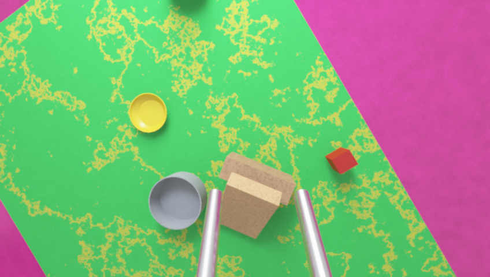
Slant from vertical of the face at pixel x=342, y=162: 90 degrees
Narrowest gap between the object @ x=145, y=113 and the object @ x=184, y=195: 77mm
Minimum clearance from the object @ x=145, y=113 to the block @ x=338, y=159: 264mm
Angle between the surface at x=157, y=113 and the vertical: 90 degrees
